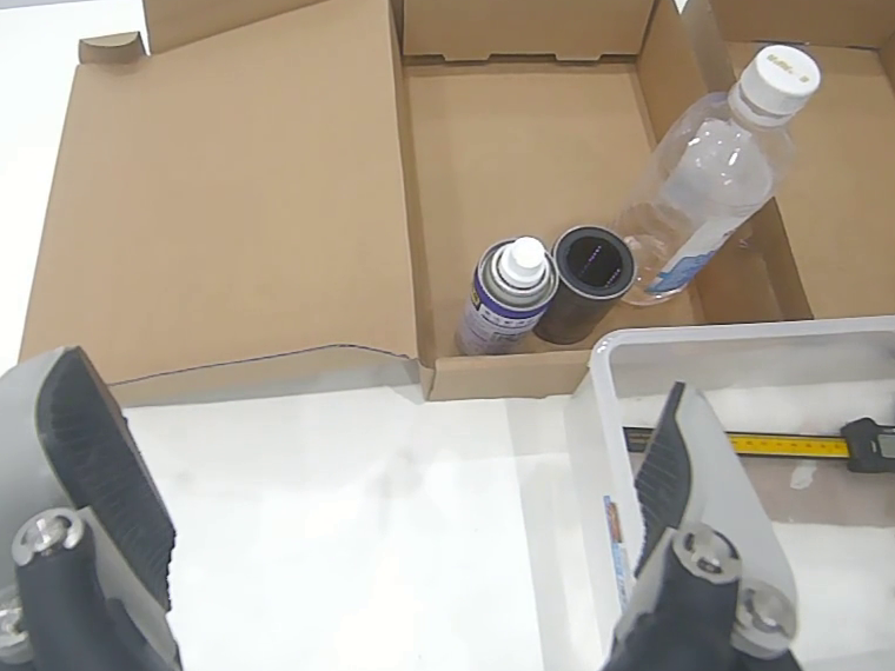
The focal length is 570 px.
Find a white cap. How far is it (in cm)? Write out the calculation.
Pixel: (779, 78)
Edge pixels: (754, 111), (804, 51)
Apparent size = sqrt((804 - 754)^2 + (111 - 51)^2) = 78 px
Physical size ≈ 3.5 cm
Depth = focal length * physical size / apparent size = 570 * 3.5 / 78 = 25.6 cm
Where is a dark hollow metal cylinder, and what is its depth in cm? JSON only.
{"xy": [596, 267], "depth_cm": 34.0}
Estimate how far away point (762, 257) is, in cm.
34.7
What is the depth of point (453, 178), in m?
0.43
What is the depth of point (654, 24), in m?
0.44
